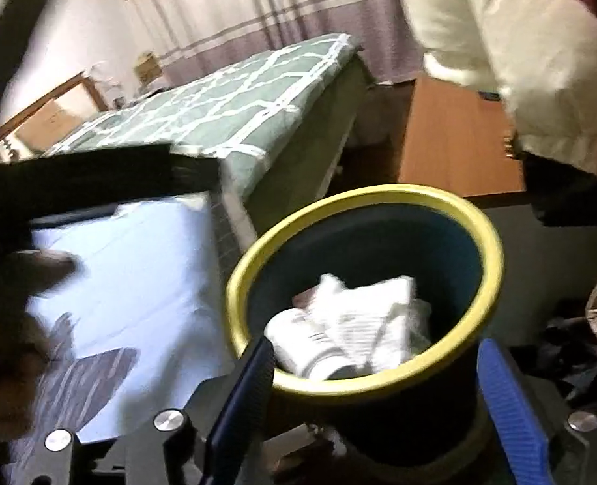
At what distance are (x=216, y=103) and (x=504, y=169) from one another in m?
1.28

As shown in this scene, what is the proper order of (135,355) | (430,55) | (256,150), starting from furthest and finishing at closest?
1. (256,150)
2. (430,55)
3. (135,355)

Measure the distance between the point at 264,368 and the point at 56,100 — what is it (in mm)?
3225

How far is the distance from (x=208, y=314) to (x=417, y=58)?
2.75 metres

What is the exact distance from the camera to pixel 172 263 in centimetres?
33.6

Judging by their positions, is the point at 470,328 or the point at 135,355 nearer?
the point at 470,328

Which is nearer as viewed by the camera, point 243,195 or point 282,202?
point 243,195

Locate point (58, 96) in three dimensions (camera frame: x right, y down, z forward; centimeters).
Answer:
(-189.2, -107.9, 253.1)

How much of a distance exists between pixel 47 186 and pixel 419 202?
1.049 feet

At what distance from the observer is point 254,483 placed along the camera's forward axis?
7.36 inches

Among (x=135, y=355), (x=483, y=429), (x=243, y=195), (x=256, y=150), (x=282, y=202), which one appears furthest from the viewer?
(x=282, y=202)

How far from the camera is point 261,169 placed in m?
1.01

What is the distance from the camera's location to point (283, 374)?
0.26 metres

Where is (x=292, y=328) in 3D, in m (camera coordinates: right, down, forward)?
(-0.006, 0.072, 0.329)

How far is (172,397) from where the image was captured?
22.1cm

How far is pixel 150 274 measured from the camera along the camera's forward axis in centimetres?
33.5

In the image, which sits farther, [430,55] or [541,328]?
[541,328]

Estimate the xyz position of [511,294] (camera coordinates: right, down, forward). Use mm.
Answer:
(352, 89, 594)

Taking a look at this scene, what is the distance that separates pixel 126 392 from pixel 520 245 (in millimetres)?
546

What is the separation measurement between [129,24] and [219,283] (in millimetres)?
3688

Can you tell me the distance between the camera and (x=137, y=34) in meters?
3.08

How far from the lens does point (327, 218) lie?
40.8 centimetres

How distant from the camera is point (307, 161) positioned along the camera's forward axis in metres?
1.32
